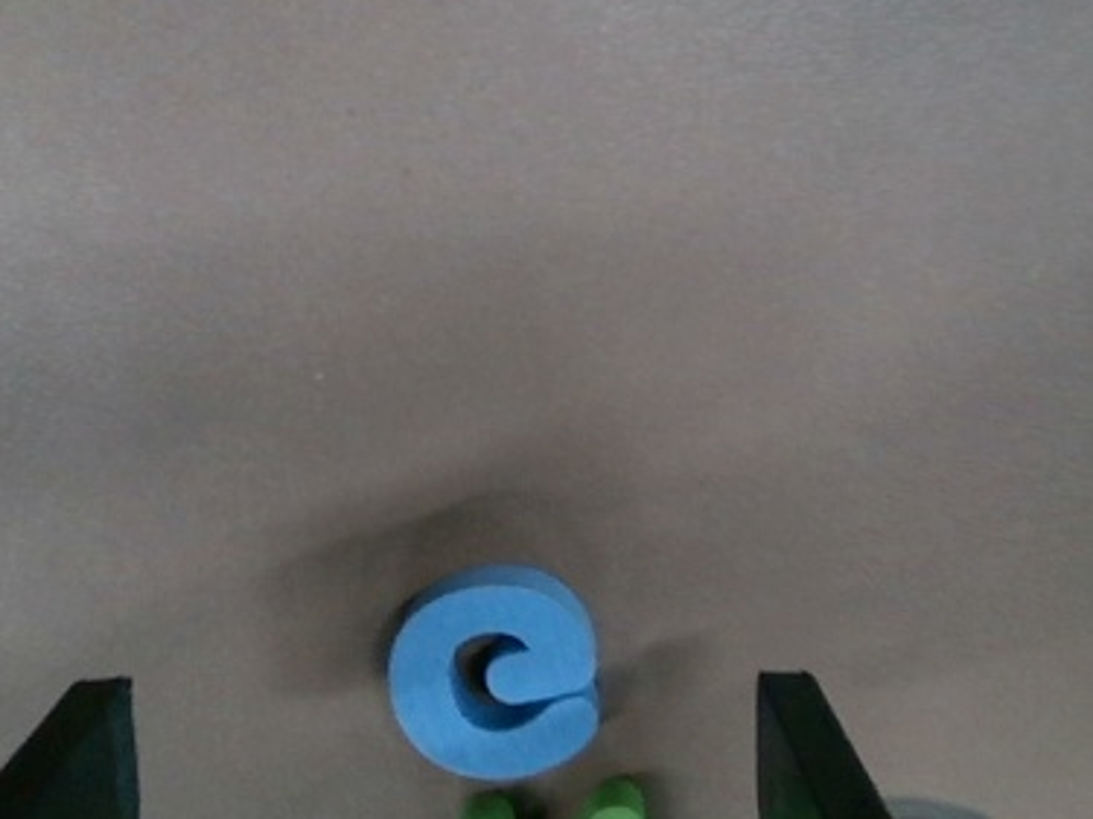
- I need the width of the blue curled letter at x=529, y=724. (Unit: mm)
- 31 mm
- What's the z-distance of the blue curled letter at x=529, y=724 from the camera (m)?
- 0.169 m
